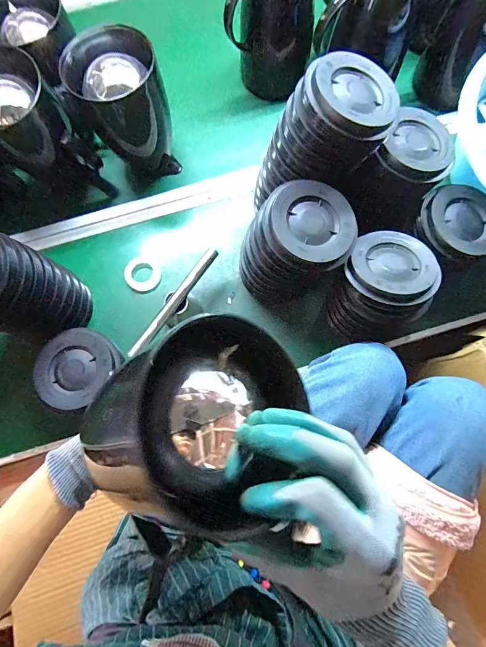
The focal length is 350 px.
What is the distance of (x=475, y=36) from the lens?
0.556m

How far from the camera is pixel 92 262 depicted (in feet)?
1.919

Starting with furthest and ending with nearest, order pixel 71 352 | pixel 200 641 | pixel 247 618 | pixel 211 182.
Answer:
pixel 211 182 > pixel 71 352 > pixel 247 618 > pixel 200 641

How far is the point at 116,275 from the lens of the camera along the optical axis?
583 millimetres

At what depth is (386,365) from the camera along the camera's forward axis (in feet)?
1.453

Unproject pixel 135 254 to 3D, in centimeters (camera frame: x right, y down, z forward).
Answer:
(-18.2, -11.8, 59.2)

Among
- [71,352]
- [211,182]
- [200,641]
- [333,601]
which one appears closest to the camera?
[333,601]

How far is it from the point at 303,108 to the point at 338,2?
0.720 feet

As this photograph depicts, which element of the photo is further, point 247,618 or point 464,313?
point 464,313

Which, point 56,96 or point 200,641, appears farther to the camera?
point 56,96

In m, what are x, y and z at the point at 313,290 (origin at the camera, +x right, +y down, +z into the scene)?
(0.108, -0.051, 0.536)

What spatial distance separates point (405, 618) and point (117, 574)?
0.328m

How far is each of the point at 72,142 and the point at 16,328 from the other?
32.4 centimetres

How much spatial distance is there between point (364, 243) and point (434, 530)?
13.51 inches

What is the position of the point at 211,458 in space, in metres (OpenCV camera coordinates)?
(-0.021, 0.091, 0.233)

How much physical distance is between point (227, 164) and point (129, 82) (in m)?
0.209

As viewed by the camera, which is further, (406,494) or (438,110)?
(438,110)

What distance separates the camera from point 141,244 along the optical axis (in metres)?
0.598

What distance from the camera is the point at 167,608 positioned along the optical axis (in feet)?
1.170

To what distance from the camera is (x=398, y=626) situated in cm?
21.9

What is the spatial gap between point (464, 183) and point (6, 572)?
2.266 feet

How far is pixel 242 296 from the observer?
0.579 metres

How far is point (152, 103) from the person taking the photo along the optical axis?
53.1 centimetres
